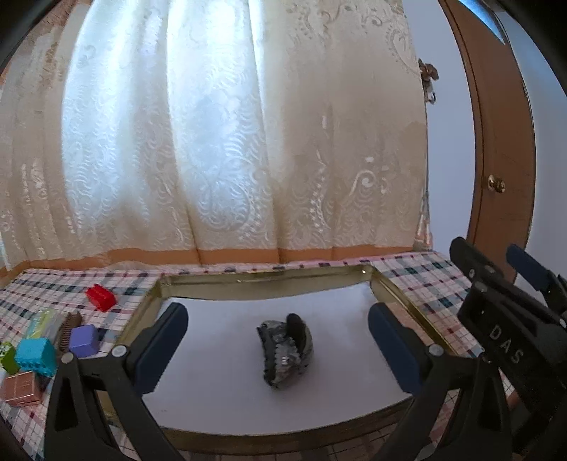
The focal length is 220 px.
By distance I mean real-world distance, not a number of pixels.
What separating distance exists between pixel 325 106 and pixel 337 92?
0.113 ft

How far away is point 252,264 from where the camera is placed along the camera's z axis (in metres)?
0.39

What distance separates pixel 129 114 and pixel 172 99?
85 mm

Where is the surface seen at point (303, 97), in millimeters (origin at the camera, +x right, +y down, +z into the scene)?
(41, -232, 288)

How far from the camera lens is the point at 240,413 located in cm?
13.2

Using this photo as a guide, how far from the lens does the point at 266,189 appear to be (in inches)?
13.38

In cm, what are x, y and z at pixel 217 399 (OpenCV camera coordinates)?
(-5.0, 13.2, 14.2)

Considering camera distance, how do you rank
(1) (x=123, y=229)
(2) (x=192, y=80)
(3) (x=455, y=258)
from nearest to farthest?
(3) (x=455, y=258)
(2) (x=192, y=80)
(1) (x=123, y=229)

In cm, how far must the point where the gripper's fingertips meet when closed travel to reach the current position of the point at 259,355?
10.1

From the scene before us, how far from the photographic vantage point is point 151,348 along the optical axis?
6.5cm

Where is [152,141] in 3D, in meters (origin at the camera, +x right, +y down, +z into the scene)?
(-0.196, -0.159, 0.272)

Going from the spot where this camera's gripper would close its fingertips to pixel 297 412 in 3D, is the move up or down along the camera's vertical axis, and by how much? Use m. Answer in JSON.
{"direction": "down", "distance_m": 0.101}

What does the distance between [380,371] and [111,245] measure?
0.51 meters

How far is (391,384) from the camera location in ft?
0.48

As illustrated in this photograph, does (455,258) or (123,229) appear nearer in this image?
(455,258)

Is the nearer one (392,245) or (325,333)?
(325,333)

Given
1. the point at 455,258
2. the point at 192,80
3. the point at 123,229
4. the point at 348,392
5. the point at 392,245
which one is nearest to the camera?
the point at 455,258

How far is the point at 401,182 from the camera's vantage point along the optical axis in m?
0.35

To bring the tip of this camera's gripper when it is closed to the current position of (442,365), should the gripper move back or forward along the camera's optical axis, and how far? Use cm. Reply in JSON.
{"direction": "back", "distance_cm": 8.1}

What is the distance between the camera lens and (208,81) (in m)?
0.25

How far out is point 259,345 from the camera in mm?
207

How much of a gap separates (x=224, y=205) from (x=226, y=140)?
0.10 meters

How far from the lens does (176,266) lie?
37.2 cm

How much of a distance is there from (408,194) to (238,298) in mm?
367

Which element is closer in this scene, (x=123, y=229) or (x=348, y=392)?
(x=348, y=392)

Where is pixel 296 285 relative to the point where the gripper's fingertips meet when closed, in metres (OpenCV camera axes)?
(0.025, 0.021, 0.150)

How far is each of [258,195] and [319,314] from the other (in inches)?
8.00
